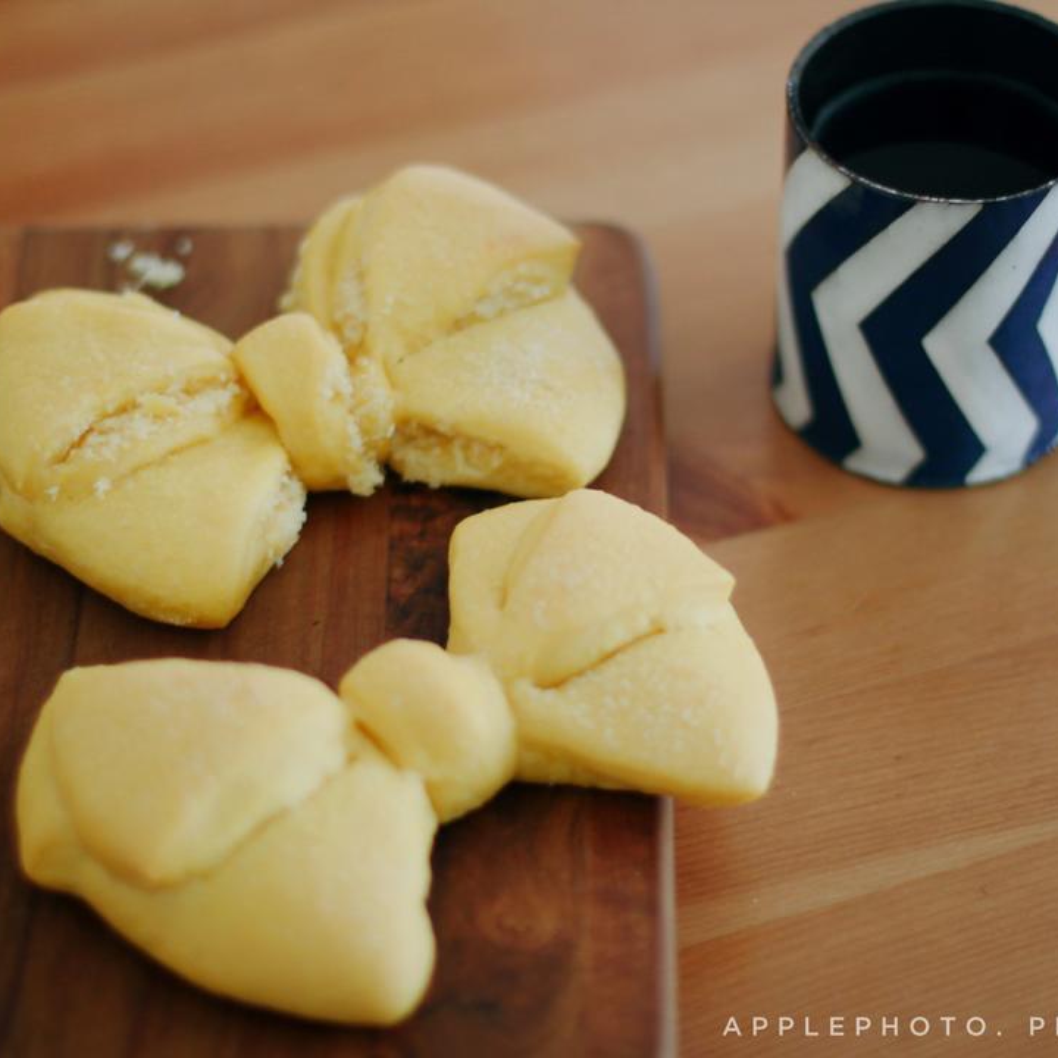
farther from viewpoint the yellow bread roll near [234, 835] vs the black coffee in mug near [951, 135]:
black coffee in mug
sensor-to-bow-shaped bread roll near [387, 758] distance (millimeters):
506
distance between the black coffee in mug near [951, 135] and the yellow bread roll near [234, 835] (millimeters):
260
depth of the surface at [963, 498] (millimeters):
608
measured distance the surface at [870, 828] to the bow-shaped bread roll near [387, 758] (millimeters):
117
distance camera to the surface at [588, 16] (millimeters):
757
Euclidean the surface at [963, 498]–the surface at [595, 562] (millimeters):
126
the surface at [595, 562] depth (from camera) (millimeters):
527
